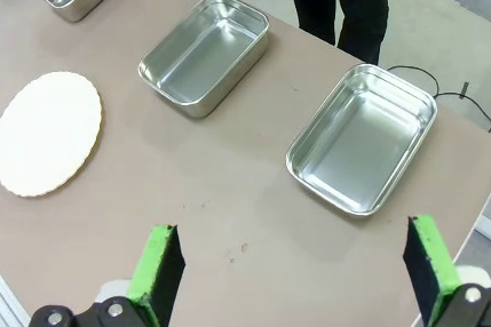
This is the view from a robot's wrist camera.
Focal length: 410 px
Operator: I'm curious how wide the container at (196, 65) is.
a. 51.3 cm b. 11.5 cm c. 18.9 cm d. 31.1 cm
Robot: c
